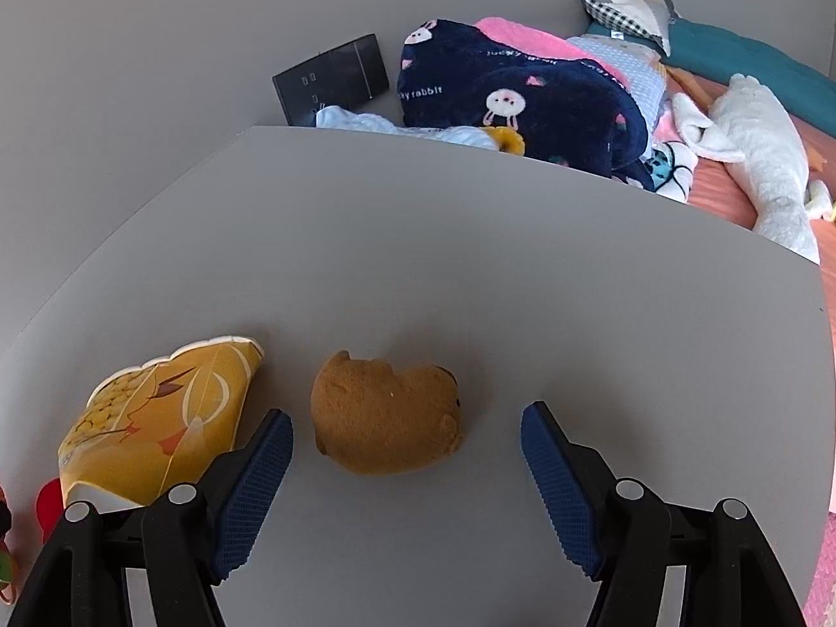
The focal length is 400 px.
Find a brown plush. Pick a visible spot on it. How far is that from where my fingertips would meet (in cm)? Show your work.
Where the fingertips would meet: at (410, 421), depth ~ 12.9 cm
Brown plush: at (388, 420), depth ~ 10.6 cm
Forward = object depth - fingertip depth = 10.6 - 12.9 = -2.3 cm
Right of the fingertips ~ -0.6 cm
Down from the fingertips ~ -0.7 cm
Distance = sqrt(forward**2 + right**2 + down**2) = sqrt((-2.3)**2 + (-0.6)**2 + (-0.7)**2) = 2.5 cm
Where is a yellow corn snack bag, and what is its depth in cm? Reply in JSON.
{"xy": [156, 433], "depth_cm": 10.3}
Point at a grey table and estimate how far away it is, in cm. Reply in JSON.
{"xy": [471, 240], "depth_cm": 18.2}
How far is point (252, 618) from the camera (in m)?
0.091
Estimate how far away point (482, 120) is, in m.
0.378
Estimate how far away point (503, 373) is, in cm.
13.6
